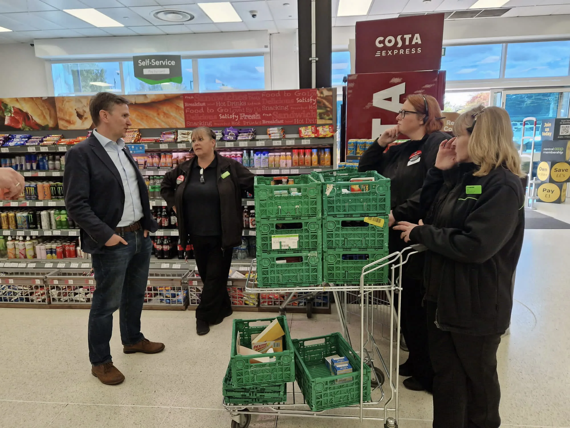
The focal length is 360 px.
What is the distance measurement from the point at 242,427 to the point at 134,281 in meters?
1.44

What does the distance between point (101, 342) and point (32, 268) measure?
2.26m

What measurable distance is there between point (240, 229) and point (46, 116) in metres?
2.99

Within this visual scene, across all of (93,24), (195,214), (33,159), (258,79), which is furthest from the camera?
(258,79)

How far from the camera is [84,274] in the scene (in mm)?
4137

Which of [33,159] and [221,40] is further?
[221,40]

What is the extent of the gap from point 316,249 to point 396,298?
153 cm

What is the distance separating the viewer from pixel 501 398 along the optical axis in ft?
8.07

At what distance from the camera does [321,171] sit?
283 centimetres

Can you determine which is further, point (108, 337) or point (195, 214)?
point (195, 214)

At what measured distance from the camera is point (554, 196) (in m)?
9.51

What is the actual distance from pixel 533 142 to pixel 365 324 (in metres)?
8.65

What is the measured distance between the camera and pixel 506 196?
156 cm

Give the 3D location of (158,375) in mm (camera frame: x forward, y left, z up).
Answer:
(2750, 961, -1228)

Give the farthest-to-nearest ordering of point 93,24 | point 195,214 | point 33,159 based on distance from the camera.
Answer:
1. point 93,24
2. point 33,159
3. point 195,214

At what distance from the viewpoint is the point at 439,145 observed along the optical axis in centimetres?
217

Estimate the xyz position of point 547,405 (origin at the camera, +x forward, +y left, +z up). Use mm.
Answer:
(2350, -1712, -1243)

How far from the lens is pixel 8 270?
13.7ft

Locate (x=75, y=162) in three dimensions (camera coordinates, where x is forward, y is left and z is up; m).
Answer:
(2.39, 1.39, 0.34)

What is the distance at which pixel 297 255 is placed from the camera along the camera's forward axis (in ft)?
6.05

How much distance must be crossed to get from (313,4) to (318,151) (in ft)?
5.06

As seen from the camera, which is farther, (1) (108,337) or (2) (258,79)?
(2) (258,79)

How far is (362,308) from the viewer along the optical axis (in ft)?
5.97
